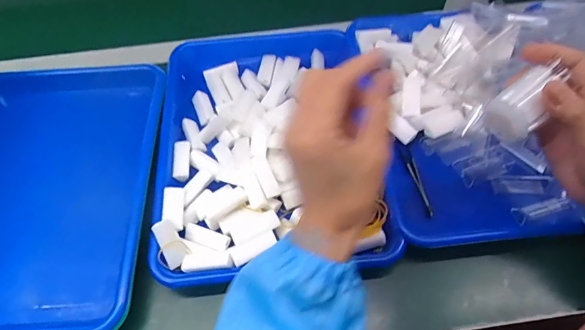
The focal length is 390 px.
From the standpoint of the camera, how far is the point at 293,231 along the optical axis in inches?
12.20

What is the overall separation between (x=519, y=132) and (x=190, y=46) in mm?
410

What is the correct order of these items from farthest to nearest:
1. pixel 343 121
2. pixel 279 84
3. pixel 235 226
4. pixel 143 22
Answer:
pixel 143 22, pixel 279 84, pixel 235 226, pixel 343 121

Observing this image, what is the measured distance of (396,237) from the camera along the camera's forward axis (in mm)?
382

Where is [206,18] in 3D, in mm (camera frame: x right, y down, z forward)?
(-327, -555, 1493)

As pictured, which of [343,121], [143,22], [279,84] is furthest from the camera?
[143,22]

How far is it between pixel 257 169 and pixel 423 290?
287mm

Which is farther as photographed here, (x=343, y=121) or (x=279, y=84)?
(x=279, y=84)

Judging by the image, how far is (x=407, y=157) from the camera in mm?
446

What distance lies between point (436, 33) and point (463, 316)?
374 mm

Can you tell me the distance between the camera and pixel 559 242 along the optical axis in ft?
1.266

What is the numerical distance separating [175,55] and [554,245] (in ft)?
1.590

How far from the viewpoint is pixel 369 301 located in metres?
0.533

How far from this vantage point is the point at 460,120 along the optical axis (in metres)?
0.448

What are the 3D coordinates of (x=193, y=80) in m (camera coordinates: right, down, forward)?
(-0.132, -0.112, 0.526)

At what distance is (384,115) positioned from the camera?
26.3cm

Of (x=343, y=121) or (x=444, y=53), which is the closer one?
(x=343, y=121)

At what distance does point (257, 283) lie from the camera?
0.288 m

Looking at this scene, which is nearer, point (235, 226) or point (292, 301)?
point (292, 301)

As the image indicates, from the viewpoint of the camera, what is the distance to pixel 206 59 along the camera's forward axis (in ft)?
1.779

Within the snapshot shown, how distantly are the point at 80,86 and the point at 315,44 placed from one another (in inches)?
12.50

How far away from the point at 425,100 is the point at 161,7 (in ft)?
4.585

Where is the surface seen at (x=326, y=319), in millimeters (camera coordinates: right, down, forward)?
(25, 111, 284)
